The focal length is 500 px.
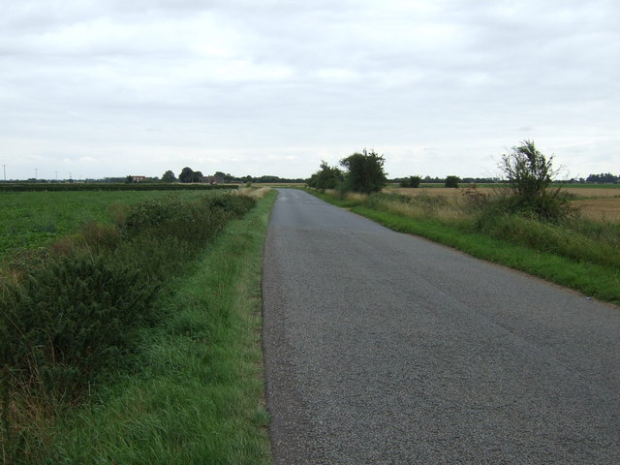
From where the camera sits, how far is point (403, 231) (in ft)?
66.2

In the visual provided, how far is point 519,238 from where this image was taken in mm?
13812

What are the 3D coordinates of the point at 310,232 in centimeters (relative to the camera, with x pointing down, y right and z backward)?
(-2, 2, -1869)

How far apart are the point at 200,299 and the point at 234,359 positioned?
6.88 ft

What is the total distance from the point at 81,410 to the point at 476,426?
316 centimetres

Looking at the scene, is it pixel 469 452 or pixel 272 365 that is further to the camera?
pixel 272 365

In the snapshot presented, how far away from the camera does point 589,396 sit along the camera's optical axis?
4.32 m

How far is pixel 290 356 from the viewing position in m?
5.27

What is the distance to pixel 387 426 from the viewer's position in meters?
3.72

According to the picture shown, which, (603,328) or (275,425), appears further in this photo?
(603,328)

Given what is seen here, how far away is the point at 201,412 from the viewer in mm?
3717

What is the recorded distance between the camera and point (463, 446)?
3.47 metres

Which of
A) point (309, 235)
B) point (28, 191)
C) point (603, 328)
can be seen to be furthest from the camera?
point (28, 191)

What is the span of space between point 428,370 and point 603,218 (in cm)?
1301

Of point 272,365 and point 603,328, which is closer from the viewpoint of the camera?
point 272,365

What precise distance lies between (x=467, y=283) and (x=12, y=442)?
7741mm

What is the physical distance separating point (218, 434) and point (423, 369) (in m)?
2.32

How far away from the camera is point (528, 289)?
8938mm

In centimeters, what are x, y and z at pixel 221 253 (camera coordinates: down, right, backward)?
(47, -202, -1130)

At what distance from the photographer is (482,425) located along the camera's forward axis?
3777 mm

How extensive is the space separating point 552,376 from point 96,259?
5343 millimetres

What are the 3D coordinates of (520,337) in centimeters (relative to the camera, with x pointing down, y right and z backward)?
(126, 254, -597)

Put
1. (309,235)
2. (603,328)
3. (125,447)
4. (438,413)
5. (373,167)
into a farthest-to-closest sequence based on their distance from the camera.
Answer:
(373,167) > (309,235) > (603,328) > (438,413) > (125,447)
